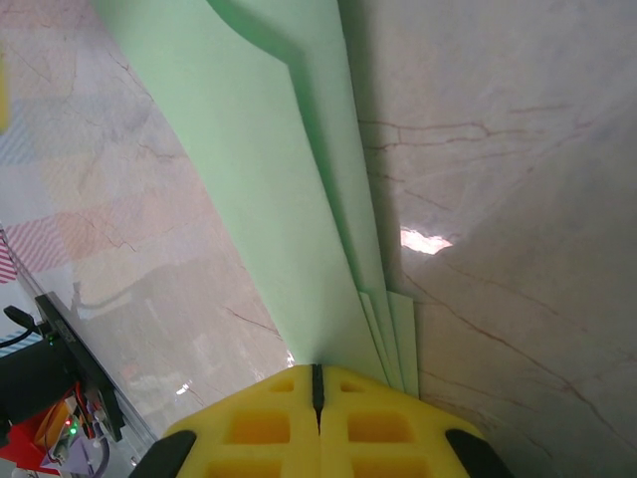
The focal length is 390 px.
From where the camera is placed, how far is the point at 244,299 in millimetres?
110

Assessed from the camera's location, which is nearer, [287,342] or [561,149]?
[561,149]

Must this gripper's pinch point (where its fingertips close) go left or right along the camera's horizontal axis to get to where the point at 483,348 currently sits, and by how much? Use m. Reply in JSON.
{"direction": "right", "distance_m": 0.025}

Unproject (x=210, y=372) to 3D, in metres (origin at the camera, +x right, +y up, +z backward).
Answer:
(-0.040, -0.051, -0.149)

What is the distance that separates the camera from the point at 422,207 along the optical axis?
60mm

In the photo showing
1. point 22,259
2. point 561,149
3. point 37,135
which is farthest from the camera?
point 22,259

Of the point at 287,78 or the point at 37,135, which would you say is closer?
the point at 287,78

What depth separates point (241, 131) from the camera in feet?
0.266

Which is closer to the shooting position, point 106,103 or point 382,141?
point 382,141

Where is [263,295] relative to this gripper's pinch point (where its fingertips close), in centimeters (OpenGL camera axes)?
(-1.4, 2.1, -0.6)

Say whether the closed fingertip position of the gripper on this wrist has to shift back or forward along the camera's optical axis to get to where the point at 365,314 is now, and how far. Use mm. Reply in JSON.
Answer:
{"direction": "back", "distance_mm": 18}

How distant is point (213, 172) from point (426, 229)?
2.20 inches

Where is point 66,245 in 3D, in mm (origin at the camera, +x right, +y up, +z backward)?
(-167, -3, -262)

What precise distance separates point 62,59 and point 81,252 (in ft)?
0.409

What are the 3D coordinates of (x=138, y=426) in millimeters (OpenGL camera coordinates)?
(-134, -142, -296)

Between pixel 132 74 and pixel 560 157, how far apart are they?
0.112m

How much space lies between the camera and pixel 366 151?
0.064 metres

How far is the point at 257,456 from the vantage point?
2.22 inches

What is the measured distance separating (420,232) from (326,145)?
0.021 m

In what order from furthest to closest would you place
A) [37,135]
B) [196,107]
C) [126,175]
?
1. [37,135]
2. [126,175]
3. [196,107]

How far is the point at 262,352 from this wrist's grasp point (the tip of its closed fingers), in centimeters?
2.6

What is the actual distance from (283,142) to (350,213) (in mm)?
19

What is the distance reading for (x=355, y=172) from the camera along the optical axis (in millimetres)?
65

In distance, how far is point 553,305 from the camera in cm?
5.1

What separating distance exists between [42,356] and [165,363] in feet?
0.825

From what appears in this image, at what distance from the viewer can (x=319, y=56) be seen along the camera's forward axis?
62 mm

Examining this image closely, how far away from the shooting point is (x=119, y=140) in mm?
136
